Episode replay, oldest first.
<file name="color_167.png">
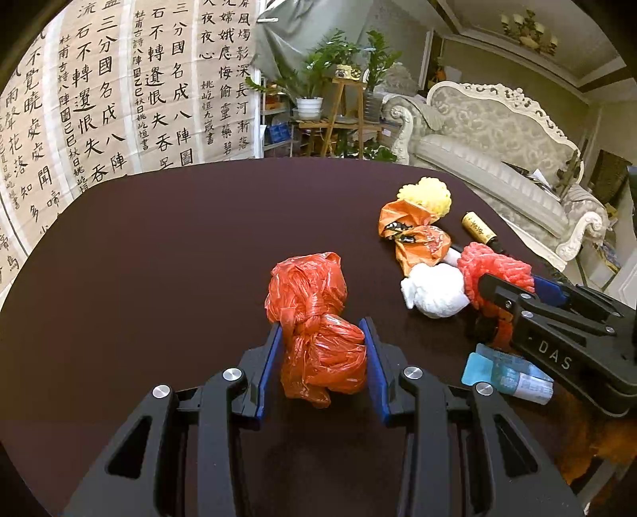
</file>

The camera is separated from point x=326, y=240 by 9.0 inches.
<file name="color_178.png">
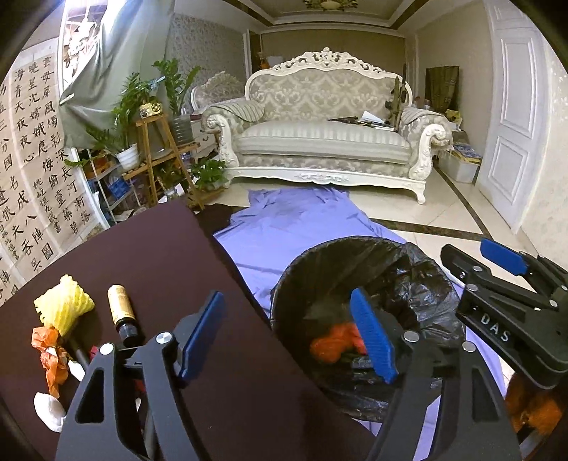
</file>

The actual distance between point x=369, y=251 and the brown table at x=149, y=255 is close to 12.9 inches.
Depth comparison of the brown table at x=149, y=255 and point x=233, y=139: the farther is point x=233, y=139.
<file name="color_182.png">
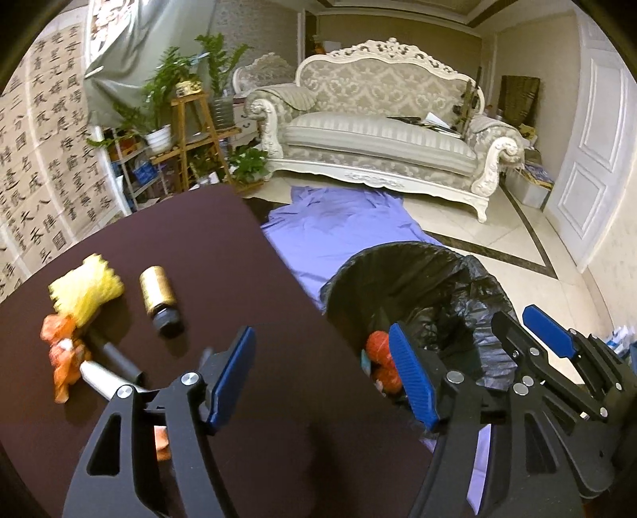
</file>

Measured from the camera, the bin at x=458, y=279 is 13.1 inches away.
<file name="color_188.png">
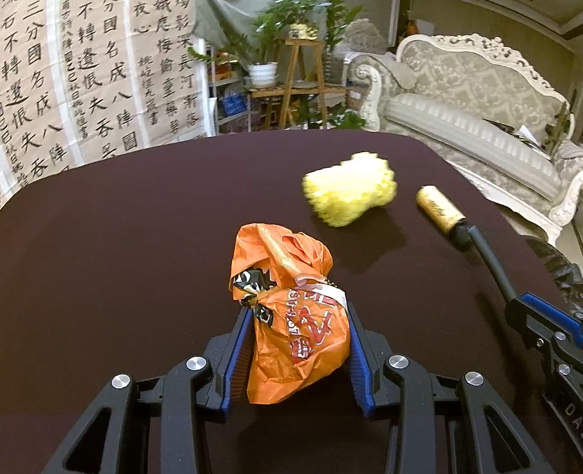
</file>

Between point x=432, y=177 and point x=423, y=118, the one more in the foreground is point x=432, y=177.
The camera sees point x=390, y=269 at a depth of 7.1 inches.
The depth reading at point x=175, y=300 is 6.1 inches.
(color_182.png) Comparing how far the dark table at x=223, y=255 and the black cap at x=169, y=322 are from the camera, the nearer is the black cap.
